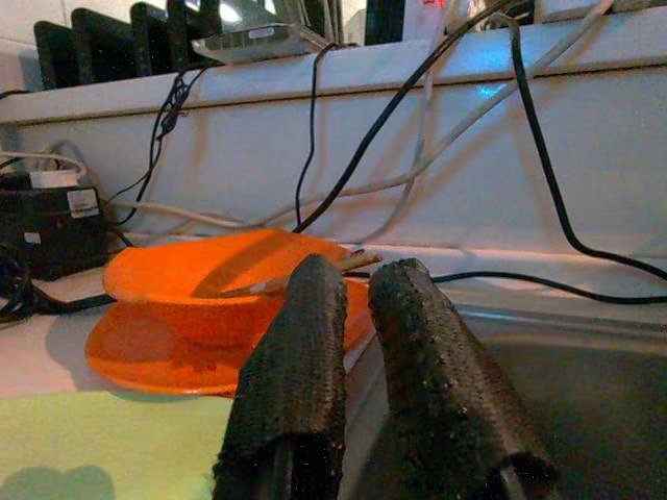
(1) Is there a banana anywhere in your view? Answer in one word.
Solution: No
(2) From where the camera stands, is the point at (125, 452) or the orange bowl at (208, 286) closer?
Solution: The point at (125, 452)
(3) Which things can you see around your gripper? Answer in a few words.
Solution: Orange dishes, cables, sink, green mat, black box
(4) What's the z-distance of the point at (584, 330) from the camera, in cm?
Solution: 32.2 cm
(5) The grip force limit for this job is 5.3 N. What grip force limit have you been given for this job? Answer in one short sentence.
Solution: My grip force limit is 5.3 N.
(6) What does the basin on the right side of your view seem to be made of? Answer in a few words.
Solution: Shiny metal, probably steel
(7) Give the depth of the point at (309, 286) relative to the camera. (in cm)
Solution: 8.7 cm
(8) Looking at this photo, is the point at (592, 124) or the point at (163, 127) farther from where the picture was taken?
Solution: The point at (163, 127)
